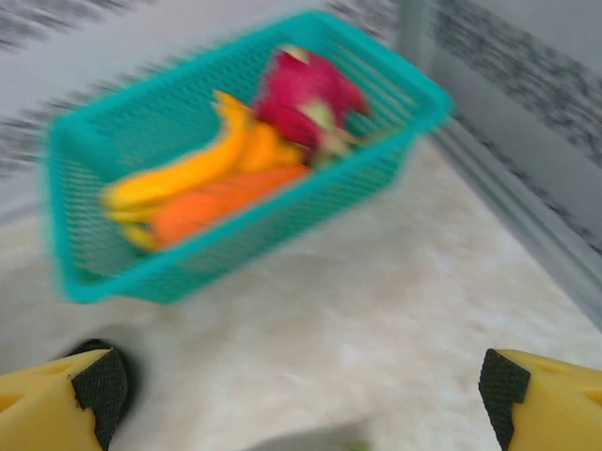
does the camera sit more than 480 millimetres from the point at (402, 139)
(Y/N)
N

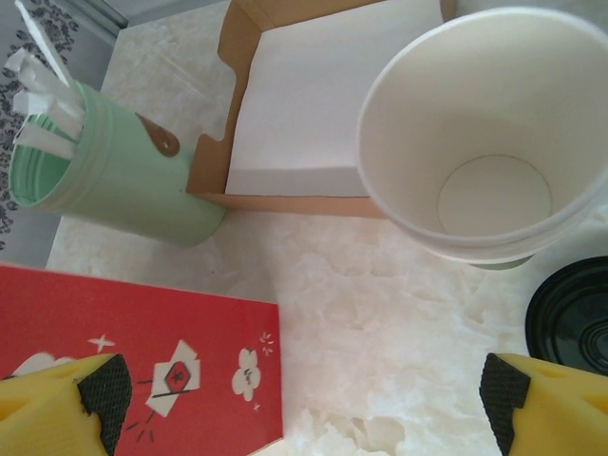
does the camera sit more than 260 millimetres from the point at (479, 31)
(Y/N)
N

